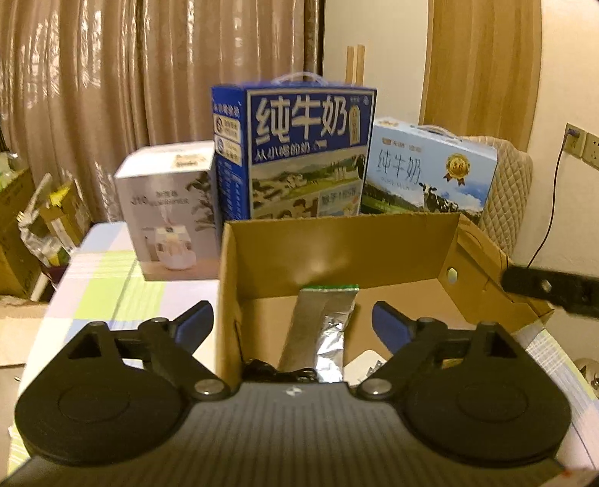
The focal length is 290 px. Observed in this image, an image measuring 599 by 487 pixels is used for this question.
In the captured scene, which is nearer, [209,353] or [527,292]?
[527,292]

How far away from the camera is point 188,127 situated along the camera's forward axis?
1.207 metres

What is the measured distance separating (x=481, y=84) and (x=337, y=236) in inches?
24.46

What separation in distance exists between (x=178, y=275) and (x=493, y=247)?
45.3cm

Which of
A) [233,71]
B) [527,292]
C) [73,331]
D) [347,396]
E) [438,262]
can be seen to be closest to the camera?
[347,396]

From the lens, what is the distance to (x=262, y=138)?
0.308 m

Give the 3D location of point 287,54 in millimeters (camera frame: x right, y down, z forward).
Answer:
(-52, -846, 1075)

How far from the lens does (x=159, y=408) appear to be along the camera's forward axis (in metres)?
0.049

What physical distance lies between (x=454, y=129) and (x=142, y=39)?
1273 mm

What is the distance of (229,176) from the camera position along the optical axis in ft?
1.158

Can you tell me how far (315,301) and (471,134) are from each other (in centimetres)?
62.8

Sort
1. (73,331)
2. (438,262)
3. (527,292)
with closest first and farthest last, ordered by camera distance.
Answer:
(527,292) < (73,331) < (438,262)

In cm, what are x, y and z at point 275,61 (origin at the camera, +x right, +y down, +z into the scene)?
(-10.8, -83.6, 111.8)

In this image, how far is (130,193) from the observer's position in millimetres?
321

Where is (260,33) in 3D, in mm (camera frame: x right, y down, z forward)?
(-170, -942, 1018)

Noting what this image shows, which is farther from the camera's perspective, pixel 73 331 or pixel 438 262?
pixel 438 262

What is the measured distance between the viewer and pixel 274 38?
1052 mm

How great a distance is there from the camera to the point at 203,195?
0.344 m

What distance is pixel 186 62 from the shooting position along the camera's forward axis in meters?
1.025

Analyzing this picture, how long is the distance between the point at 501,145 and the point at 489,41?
0.972ft

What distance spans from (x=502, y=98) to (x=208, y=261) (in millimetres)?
855

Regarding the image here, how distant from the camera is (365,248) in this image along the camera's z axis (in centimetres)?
37.6
